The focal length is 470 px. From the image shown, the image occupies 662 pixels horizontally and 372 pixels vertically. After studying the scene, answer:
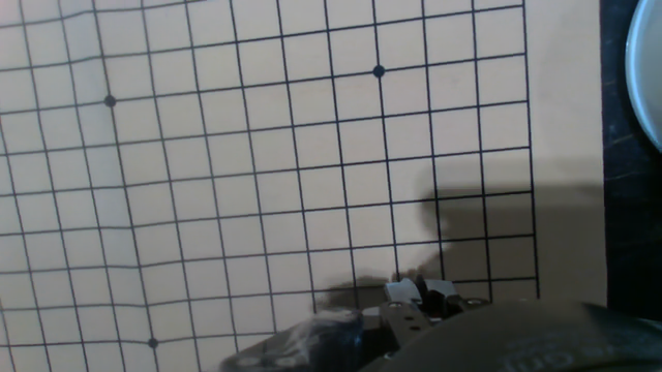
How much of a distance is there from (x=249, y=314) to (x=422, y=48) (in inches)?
6.76

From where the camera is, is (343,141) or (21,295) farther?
(21,295)

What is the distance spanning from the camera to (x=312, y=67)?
0.24 m

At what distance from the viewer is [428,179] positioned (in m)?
0.24

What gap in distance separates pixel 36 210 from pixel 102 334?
81 millimetres

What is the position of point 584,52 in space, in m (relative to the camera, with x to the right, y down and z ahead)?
(0.119, -0.066, 0.226)

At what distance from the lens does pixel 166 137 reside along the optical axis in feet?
0.83

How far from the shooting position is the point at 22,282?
0.906ft

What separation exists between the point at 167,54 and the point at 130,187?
0.247 ft

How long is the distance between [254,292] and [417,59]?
153 millimetres

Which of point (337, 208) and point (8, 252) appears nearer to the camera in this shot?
point (337, 208)

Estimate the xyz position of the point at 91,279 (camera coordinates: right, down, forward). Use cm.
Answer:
(-14.2, 5.2, 27.1)

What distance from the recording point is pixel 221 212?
0.844 feet

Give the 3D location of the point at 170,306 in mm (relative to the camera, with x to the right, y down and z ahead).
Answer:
(-96, 67, 269)

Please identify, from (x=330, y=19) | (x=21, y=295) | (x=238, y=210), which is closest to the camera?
(x=330, y=19)

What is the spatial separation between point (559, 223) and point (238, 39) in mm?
189

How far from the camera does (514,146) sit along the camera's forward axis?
0.24 metres

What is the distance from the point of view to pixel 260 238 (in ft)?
0.84

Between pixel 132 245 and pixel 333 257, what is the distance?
114 millimetres

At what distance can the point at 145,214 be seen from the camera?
10.30 inches

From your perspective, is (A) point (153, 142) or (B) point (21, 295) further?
(B) point (21, 295)

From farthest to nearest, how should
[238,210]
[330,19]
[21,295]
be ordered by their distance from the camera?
[21,295] > [238,210] > [330,19]

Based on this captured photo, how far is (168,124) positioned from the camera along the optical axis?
0.827 ft
